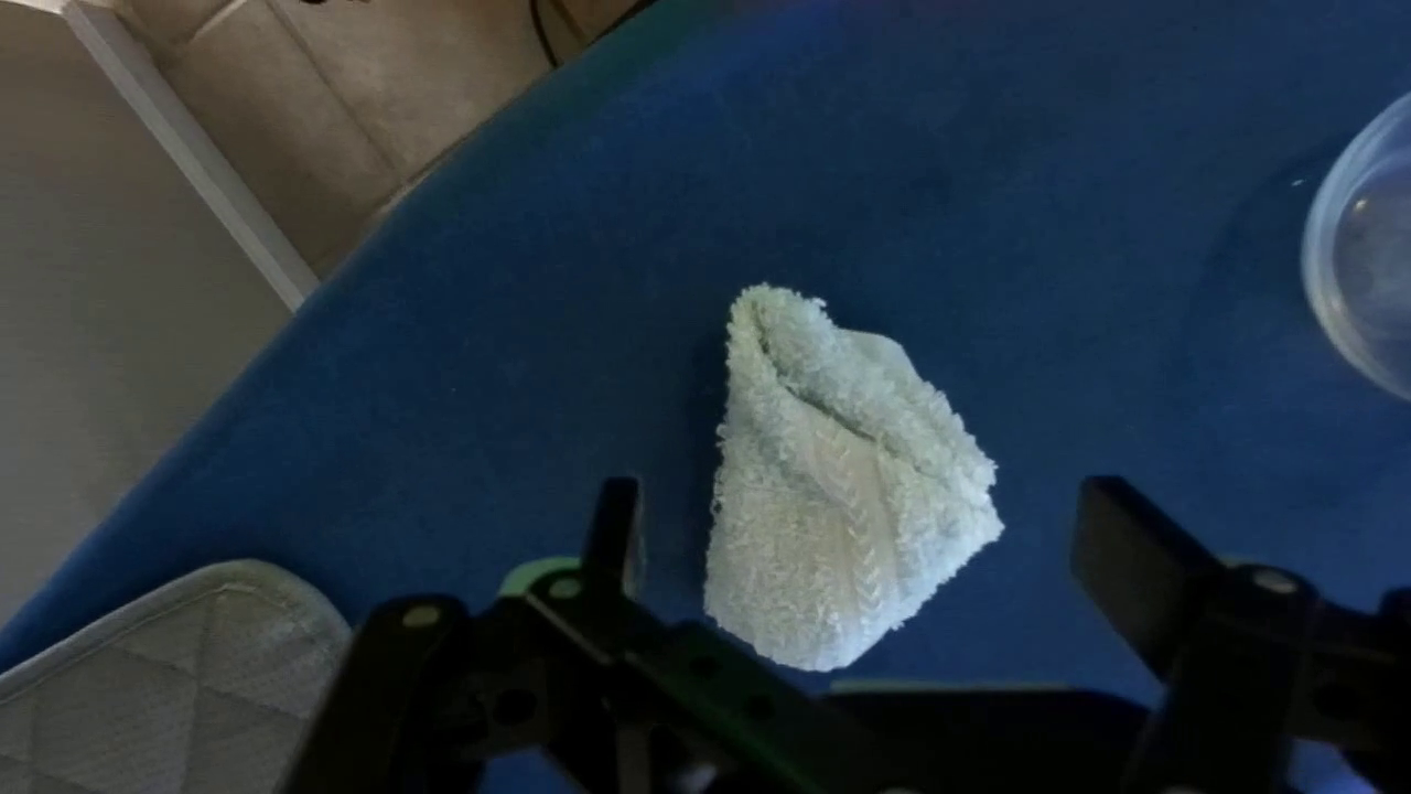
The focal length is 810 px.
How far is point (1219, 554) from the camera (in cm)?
26.5
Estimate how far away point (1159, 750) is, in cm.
7.5
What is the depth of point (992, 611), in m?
0.271
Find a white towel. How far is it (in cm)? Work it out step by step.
Pixel: (837, 528)
Opposite edges: (844, 667), (871, 333)
Apparent size = √((871 − 844)² + (667 − 333)²) = 335 px
Actual size ≈ 9.5 cm
Depth = focal length × actual size / apparent size = 810 × 9.5 / 335 = 23.0 cm
